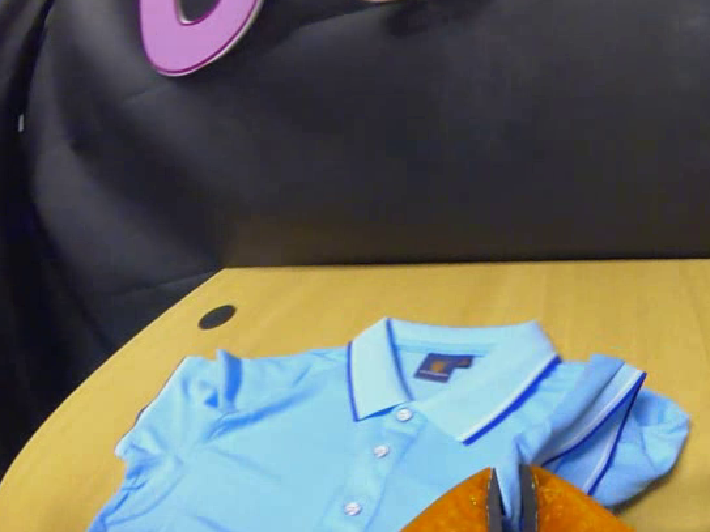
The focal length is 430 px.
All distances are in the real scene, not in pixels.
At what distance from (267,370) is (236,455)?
0.097 m

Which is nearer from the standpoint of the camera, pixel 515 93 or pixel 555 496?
pixel 555 496

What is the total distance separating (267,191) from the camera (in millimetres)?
502

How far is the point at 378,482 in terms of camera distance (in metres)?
0.212

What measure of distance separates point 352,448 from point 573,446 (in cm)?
14.5

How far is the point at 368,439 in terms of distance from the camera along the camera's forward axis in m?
0.249

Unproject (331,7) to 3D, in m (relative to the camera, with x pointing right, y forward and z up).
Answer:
(-0.054, 0.346, 0.286)

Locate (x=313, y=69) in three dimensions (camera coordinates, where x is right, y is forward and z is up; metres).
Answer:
(-0.061, 0.392, 0.224)

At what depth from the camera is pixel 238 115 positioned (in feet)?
1.480

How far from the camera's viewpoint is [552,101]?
1.026ft

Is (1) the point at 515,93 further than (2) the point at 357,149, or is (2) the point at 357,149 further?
(2) the point at 357,149

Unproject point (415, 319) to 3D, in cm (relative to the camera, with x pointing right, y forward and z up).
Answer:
(5.5, 38.2, -5.6)

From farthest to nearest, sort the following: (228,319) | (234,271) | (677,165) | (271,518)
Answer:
(234,271) → (228,319) → (677,165) → (271,518)

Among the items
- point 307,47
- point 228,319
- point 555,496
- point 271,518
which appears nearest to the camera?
point 555,496

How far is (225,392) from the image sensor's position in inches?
12.94

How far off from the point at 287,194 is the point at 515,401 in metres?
0.370

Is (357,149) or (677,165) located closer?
(677,165)

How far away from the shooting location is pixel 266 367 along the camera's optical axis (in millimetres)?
354

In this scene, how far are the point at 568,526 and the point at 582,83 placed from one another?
363 millimetres

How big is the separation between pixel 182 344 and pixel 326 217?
24.5cm

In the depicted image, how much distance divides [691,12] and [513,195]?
269mm

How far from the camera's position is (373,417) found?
0.267 metres

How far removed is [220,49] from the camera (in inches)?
15.81
